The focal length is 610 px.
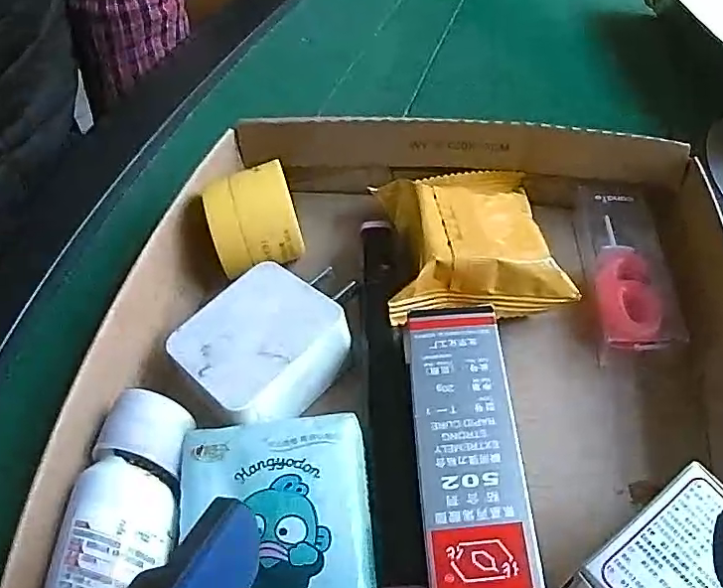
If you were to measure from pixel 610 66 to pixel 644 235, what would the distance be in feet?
0.609

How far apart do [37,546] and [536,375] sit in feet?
0.548

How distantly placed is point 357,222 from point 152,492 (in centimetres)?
14.3

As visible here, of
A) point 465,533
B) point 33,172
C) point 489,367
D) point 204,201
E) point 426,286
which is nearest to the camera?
point 465,533

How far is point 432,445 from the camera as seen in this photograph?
15.3 centimetres

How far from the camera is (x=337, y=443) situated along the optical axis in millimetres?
164

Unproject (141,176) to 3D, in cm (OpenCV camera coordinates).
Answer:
(-12.0, -6.3, 31.0)

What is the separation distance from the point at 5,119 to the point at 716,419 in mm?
387

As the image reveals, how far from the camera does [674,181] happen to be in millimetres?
228

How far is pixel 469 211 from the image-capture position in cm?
21.4

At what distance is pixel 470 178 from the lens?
0.247 m

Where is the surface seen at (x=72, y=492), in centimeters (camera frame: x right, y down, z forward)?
(-8.7, 5.5, 15.9)

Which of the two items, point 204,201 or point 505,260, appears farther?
point 204,201

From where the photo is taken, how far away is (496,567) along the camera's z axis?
12.9 cm

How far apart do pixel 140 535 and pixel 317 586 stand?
0.050 m

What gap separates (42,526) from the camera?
150mm

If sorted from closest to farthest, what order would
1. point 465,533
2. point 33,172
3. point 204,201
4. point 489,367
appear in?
point 465,533 < point 489,367 < point 204,201 < point 33,172

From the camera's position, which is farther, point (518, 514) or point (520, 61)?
point (520, 61)

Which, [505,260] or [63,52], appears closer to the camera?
[505,260]

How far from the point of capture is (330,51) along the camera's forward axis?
38.5 centimetres

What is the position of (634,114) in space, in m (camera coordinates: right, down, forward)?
(0.149, -0.104, 0.309)

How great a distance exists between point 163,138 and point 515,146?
0.198m

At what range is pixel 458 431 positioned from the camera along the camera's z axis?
15.4 centimetres
